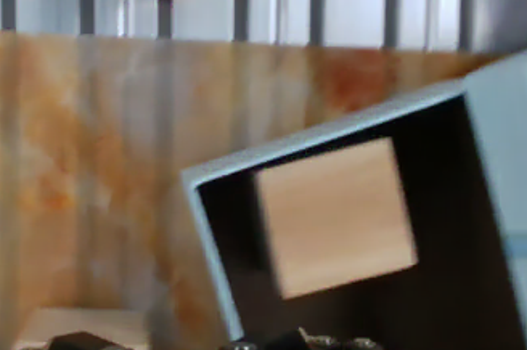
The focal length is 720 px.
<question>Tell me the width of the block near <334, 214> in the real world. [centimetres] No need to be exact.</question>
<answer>It measures about 6 cm.</answer>
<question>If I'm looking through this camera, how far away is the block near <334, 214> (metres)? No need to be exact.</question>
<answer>The block near <334, 214> sits about 0.32 m away.</answer>
